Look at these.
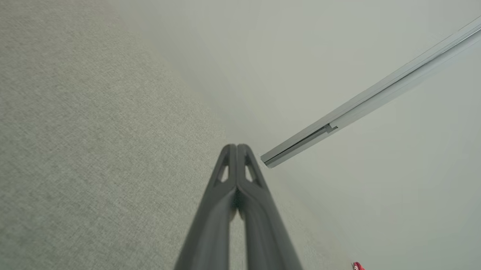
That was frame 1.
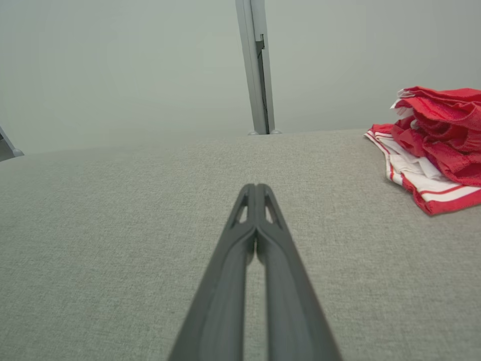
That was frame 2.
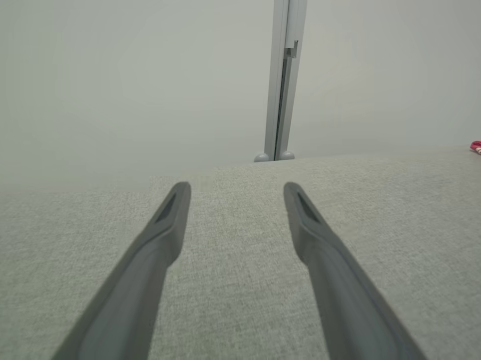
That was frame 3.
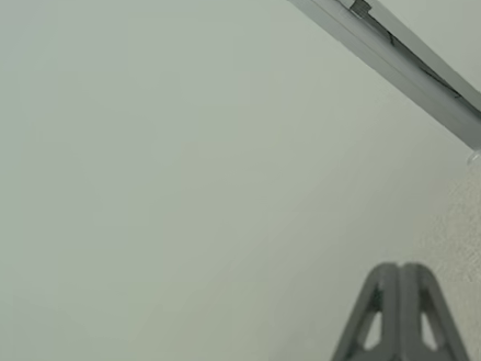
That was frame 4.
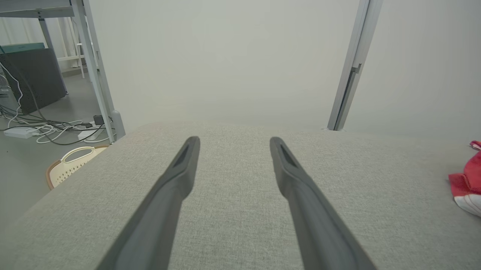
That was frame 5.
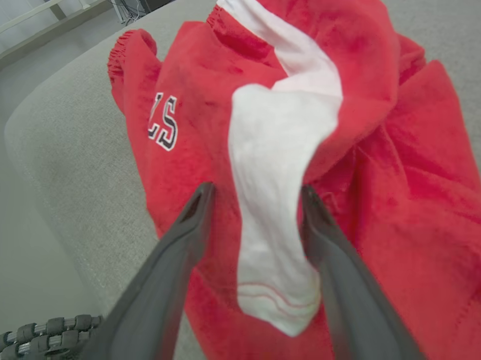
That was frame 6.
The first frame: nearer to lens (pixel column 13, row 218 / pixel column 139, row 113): Pixel column 13, row 218.
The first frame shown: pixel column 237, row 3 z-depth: 0.623 m.
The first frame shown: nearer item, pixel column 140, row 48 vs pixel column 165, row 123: Pixel column 165, row 123.
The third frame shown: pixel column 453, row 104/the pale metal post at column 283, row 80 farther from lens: Pixel column 453, row 104.
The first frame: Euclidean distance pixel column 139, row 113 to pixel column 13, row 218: 0.157 m.
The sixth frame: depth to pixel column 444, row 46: 0.167 m.
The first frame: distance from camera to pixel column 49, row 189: 0.161 m.
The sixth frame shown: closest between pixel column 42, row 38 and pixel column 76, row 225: Pixel column 76, row 225.
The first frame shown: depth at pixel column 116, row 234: 0.178 m.
